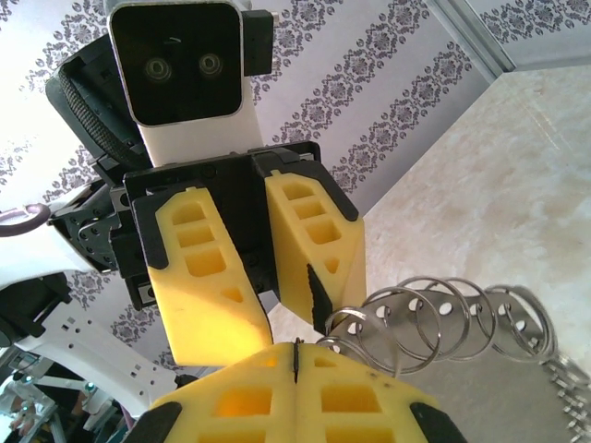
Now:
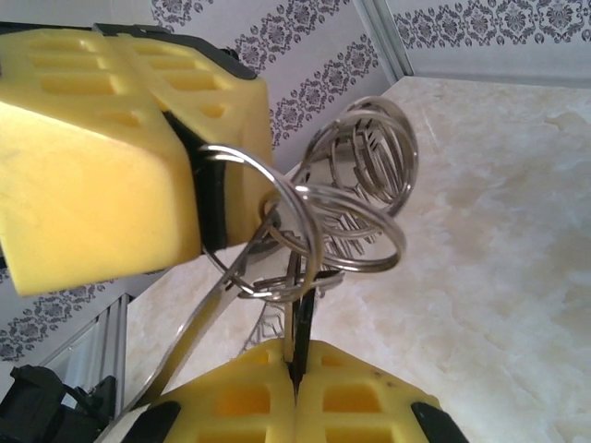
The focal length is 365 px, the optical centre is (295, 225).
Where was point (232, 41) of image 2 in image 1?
[319, 84]
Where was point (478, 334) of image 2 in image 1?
[572, 358]
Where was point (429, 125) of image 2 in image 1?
[527, 126]
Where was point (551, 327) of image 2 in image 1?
out of view
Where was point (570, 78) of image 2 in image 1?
out of view
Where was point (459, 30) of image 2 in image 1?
[555, 15]
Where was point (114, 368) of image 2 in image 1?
hidden
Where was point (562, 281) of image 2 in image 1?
out of view
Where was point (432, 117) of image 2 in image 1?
[531, 116]
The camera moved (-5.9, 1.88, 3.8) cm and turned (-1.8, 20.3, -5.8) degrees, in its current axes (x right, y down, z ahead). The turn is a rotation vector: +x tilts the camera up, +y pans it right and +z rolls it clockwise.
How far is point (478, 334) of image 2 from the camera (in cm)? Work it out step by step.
Match in image 1: (572, 358)
Lens distortion: small
Without the rotation = (572, 358) rotated by (1.8, -20.3, 5.8) degrees = (393, 341)
Disparity in x = 393 - 478 = -85 px
Pixels from centre = 393 - 295 = 98 px
Depth = (focal length * move right - pixels from centre * move ahead) / disparity = (365 * (-5.9) - 98 * 3.8) / (-85) = (-2153.5 - 372.4) / (-85) = -2525.9 / (-85) = 29.7 cm
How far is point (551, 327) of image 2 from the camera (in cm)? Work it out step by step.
Match in image 1: out of view, so can't triangulate
Estimated depth: about 27.5 cm
